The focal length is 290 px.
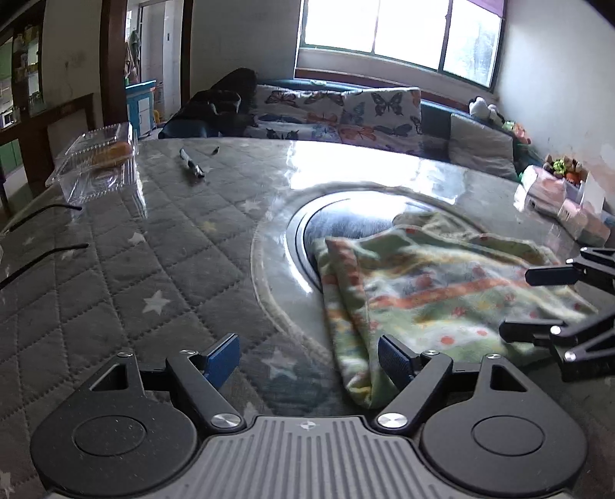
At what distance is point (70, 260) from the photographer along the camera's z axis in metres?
0.22

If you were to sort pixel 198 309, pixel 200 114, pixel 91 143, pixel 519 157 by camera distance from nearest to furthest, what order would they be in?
pixel 198 309 → pixel 91 143 → pixel 200 114 → pixel 519 157

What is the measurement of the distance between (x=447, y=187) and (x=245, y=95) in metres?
1.61

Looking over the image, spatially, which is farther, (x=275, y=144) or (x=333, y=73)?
(x=333, y=73)

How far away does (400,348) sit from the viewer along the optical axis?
113mm

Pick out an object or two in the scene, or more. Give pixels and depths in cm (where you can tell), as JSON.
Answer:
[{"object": "butterfly-print sofa", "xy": [346, 115], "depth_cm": 165.6}, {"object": "clear plastic box", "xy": [96, 161]}, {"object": "grey quilted star cover", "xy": [135, 268], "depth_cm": 22.0}, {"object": "pen", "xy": [192, 163], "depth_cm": 38.7}, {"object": "green fleece garment", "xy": [442, 291], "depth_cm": 21.1}]

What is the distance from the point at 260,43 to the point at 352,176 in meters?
1.85

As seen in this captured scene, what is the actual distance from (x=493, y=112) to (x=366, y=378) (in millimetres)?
2525

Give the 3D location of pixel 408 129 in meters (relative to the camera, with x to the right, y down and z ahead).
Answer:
(0.672, -0.957, 1.694)

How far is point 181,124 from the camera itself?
1.17m

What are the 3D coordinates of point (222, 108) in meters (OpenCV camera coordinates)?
(-0.449, -0.839, 1.259)

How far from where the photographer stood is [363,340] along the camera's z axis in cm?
18.1

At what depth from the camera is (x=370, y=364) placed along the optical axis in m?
0.17

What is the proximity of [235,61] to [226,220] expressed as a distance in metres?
1.97

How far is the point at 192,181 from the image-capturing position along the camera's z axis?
358 millimetres

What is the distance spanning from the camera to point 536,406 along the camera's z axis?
52 mm

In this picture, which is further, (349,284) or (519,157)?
(519,157)

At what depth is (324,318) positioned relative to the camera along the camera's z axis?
0.21 m
